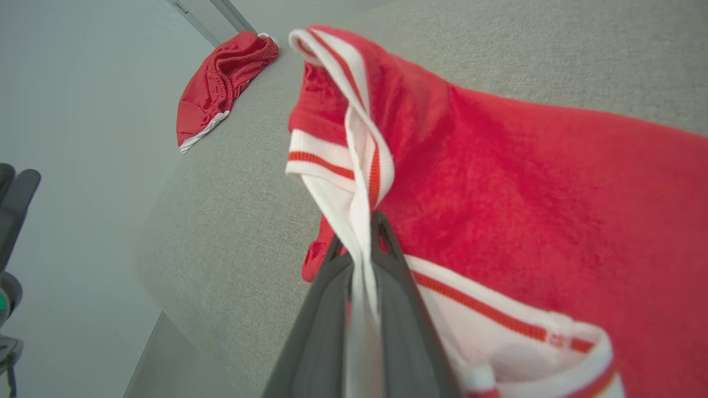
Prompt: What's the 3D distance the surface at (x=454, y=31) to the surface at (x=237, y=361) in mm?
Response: 365 millimetres

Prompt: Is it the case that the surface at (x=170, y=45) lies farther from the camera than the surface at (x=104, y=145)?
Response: yes

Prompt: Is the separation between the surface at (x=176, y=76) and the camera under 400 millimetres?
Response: no

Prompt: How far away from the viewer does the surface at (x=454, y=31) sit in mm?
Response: 258 millimetres

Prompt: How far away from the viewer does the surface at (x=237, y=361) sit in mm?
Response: 236 millimetres

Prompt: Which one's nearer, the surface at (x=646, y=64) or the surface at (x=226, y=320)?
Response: the surface at (x=646, y=64)

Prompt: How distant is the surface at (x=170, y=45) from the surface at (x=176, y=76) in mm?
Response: 84 millimetres

